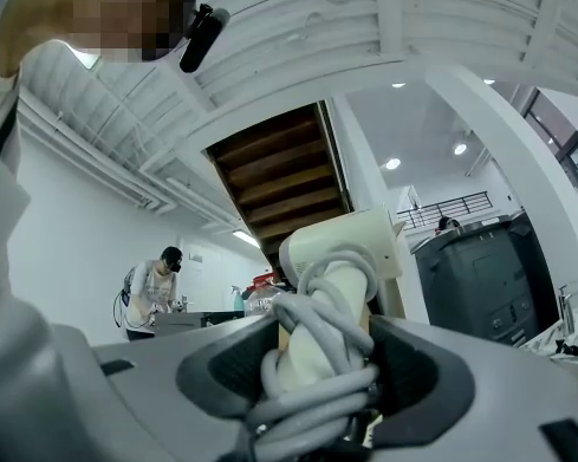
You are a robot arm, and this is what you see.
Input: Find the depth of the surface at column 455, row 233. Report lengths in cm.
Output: 60.8
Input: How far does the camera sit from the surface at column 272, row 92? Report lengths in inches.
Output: 48.8
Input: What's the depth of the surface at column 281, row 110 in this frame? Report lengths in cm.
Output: 139.4
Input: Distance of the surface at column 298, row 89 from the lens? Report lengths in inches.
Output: 47.8
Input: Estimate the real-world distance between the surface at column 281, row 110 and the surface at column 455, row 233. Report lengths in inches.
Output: 62.0
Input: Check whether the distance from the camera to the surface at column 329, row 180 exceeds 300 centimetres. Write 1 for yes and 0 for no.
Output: 0
